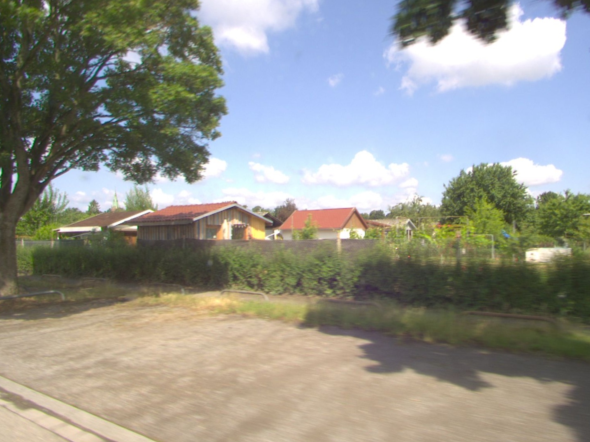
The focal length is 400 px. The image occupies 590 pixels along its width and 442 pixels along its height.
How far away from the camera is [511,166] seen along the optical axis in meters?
42.9

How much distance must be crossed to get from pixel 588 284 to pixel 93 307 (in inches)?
389

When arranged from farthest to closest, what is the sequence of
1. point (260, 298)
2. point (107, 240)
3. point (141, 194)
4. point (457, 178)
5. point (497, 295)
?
point (141, 194) → point (457, 178) → point (107, 240) → point (260, 298) → point (497, 295)

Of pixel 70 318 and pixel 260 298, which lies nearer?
pixel 70 318

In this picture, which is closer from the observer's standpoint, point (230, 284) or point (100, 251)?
point (230, 284)

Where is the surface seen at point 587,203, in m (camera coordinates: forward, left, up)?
(30.36, -23.46, 1.37)

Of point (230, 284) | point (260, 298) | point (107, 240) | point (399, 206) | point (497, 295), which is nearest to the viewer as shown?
point (497, 295)

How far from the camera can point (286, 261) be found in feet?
36.6

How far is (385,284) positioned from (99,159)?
10.5m

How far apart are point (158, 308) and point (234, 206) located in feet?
33.6

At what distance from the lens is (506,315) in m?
7.43

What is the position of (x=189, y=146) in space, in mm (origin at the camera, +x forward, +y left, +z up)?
(13089, 3247, 2229)

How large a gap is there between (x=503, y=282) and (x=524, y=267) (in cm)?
49

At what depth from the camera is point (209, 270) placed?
1291 cm

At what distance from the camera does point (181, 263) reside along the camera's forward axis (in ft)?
45.7

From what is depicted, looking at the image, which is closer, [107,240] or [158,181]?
[158,181]

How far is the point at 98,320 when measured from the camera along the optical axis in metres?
7.82

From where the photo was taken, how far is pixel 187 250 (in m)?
14.4

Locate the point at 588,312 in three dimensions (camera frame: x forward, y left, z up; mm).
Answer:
(6660, -5226, -1560)

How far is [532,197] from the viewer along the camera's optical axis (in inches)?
1702

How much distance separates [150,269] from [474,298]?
11008 millimetres

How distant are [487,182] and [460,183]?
331 centimetres

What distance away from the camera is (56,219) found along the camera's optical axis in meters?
29.5
